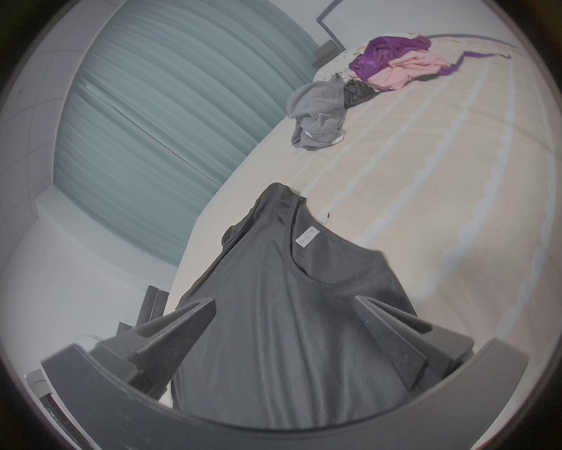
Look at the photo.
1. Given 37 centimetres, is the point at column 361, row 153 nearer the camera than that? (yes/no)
yes
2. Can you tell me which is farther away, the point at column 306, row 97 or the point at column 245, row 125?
the point at column 245, row 125
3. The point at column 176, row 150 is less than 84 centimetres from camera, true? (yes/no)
no
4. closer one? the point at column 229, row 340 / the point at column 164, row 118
the point at column 229, row 340
